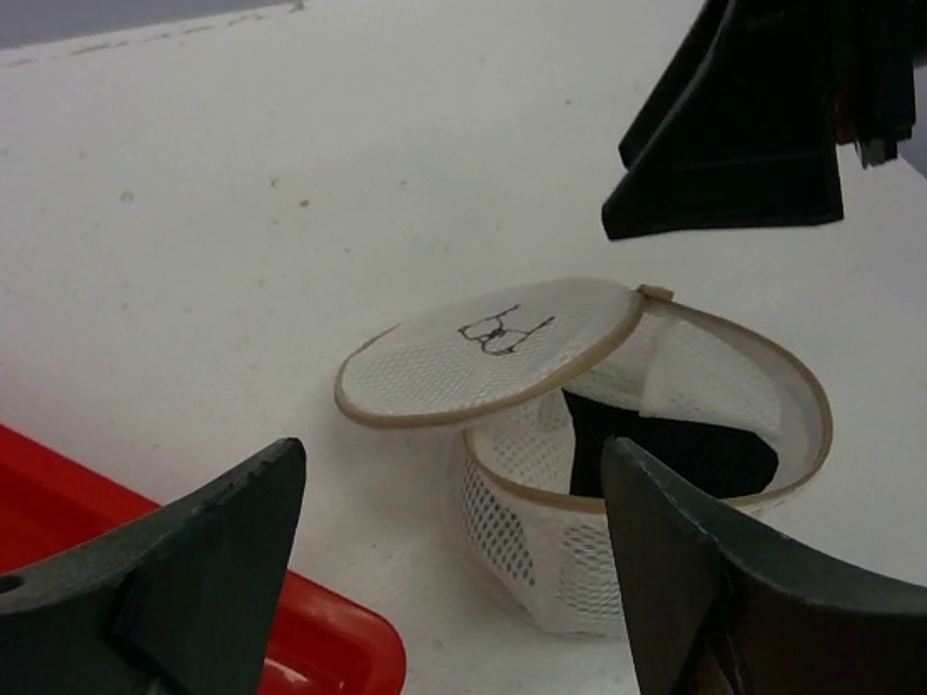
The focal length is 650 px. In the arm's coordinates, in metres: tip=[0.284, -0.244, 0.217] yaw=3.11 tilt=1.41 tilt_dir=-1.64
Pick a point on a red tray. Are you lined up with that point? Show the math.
Red tray: pixel (25, 503)
Where the gripper would land, going straight down: (402, 613)
Gap right in the picture ≈ -0.166 m
Gap up in the picture ≈ 0.033 m
Picture right, in the arm's axes = (cos(yaw), sin(yaw)) = (cos(3.11), sin(3.11)) = (-1.000, 0.032)
Picture up, in the arm's axes = (-sin(yaw), cos(yaw)) = (-0.032, -1.000)
Move = gap right · picture right + gap up · picture up = -0.166 · (-1.000, 0.032) + 0.033 · (-0.032, -1.000) = (0.165, -0.038) m
Target = tip + move = (0.284, -0.244) + (0.165, -0.038) = (0.449, -0.282) m
Distance to move = √(0.165² + (-0.038)²) = 0.169 m
Lined up (within 0.02 m)? 0.169 ≥ 0.02, so no
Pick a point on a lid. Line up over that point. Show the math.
Lid: pixel (471, 358)
Where the gripper would land, going straight down: (402, 613)
Gap right in the picture ≈ 0.020 m
Gap up in the picture ≈ 0.099 m
Picture right, in the arm's axes = (cos(yaw), sin(yaw)) = (cos(3.11), sin(3.11)) = (-1.000, 0.032)
Picture up, in the arm's axes = (-sin(yaw), cos(yaw)) = (-0.032, -1.000)
Move = gap right · picture right + gap up · picture up = 0.020 · (-1.000, 0.032) + 0.099 · (-0.032, -1.000) = (-0.023, -0.098) m
Target = tip + move = (0.284, -0.244) + (-0.023, -0.098) = (0.261, -0.342) m
Distance to move = √((-0.023)² + (-0.098)²) = 0.101 m
Lined up before the move (within 0.02 m)? 0.101 ≥ 0.02, so no
